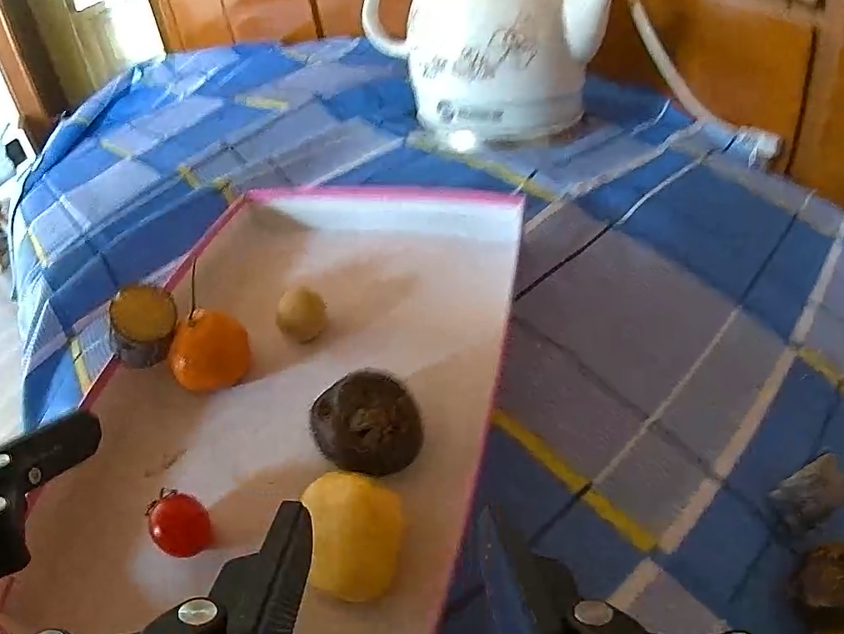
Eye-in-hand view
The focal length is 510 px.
(1) bigger irl: the dark round fruit near (368,423) or the cherry tomato near (178,523)?
A: the cherry tomato
B: the dark round fruit
Solution: B
(2) Which way along the image's horizontal axis does the white kettle need to go to meet the cherry tomato near (178,523)? Select left or right.
A: left
B: right
Solution: A
(3) Is a finger opening of 1 centimeter too small for the small tan fruit near (302,314)?
A: Yes
B: No
Solution: A
(4) Which way must the cherry tomato near (178,523) move to reach the dark round fruit near (368,423), left or right?
A: right
B: left
Solution: A
(5) To get the white kettle over to the small tan fruit near (302,314), would it have to go right or left in the image?
A: right
B: left
Solution: B
(6) Depth relative to the camera, the white kettle vs the cherry tomato near (178,523): closer or farther?
A: closer
B: farther
Solution: B
(7) Camera-relative depth: does the white kettle move closer or farther to get to the dark round fruit near (368,423)?
A: farther
B: closer
Solution: B
(8) If the robot picked up the cherry tomato near (178,523) and carried it over to the white kettle, would it move up or down in the image?
A: up
B: down
Solution: A
